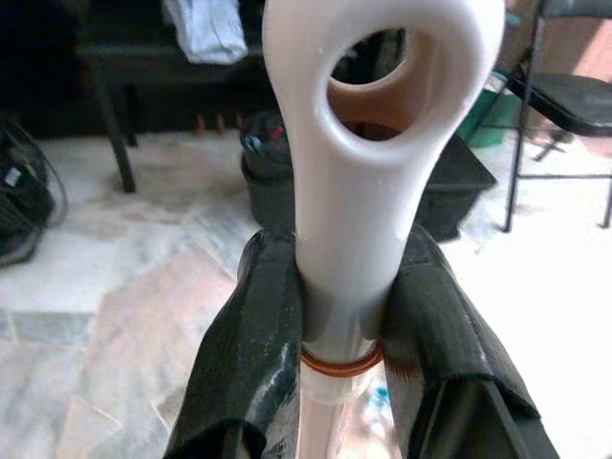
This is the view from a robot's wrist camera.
**Question:** Range to the white broom handle at (356,190) (metres)? Tell me briefly.
**Answer:** The camera is 0.060 m from the white broom handle at (356,190).

**Question:** Distance of the surface at (68,329) from the lens (metres)? Tell me briefly.
**Answer:** I'd estimate 0.826 m.

**Question:** Tell me how far into the scene the surface at (224,253) sits, measured from the camera. Measure in metres. Tell me briefly.
**Answer:** Maybe 1.012 m.

**Question:** Is the surface at (283,279) further back in the scene than the surface at (172,264)? (Y/N)
**Answer:** N

**Question:** Depth of the surface at (87,404) from the viewer (metres)? Tell me briefly.
**Answer:** 0.737 m.

**Question:** Which of the two, the surface at (313,246) or the surface at (568,321), is further from the camera? Tell me briefly.
**Answer:** The surface at (568,321) is farther.

**Question:** Please give distance of the surface at (313,246) from the white broom handle at (356,190). Measure in metres. Tell me briefly.
**Answer:** About 0.015 m.

**Question:** What is the Euclidean distance between the surface at (172,264) and the surface at (224,253) (metres)? Tell me briefly.
**Answer:** Around 0.129 m, point to point.

